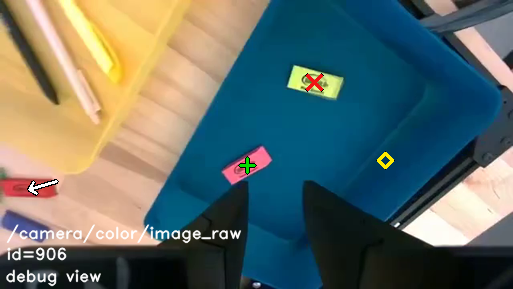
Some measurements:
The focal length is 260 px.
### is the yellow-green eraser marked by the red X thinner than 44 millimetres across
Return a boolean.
true

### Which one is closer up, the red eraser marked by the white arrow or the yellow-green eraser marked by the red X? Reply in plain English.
The yellow-green eraser is nearer the lens.

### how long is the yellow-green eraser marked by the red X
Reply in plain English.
Approximately 50 millimetres.

